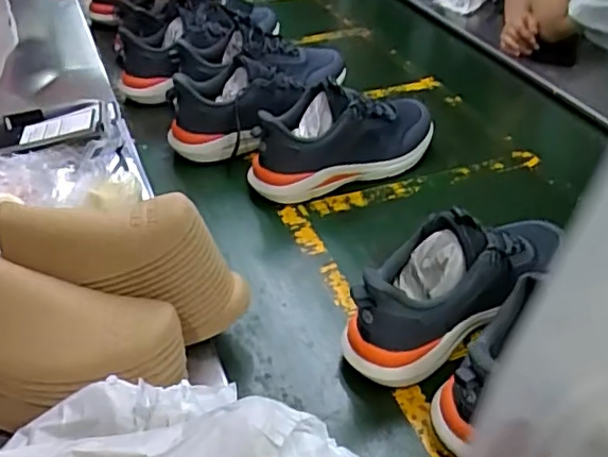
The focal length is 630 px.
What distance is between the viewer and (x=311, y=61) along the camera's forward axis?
1.192 meters

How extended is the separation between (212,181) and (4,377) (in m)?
0.489

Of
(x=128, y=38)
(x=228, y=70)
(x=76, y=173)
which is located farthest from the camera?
(x=128, y=38)

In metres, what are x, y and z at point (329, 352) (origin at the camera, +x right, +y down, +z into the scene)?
(0.029, 0.140, 0.711)

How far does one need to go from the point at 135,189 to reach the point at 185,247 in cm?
25.6

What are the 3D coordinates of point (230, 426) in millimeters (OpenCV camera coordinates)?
(-41, 111, 352)

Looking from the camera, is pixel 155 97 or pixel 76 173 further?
pixel 155 97

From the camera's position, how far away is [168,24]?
121.6 cm

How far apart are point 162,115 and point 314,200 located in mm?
391

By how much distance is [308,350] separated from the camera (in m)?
0.701

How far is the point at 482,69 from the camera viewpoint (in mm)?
1474

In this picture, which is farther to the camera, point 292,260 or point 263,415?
point 292,260

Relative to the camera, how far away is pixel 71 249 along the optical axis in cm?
58.0

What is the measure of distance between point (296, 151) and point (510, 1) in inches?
36.92

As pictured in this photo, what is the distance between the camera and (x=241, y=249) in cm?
87.0

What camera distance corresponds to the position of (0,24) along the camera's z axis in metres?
1.035

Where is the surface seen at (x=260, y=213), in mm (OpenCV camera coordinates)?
(-63, -22, 915)

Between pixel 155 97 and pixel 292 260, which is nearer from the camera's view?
pixel 292 260

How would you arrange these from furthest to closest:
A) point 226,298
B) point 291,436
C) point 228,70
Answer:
point 228,70, point 226,298, point 291,436

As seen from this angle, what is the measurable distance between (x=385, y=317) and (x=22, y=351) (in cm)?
33.3

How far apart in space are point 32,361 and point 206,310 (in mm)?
174

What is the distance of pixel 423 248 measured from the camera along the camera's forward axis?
0.681 meters

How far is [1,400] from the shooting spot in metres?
0.563
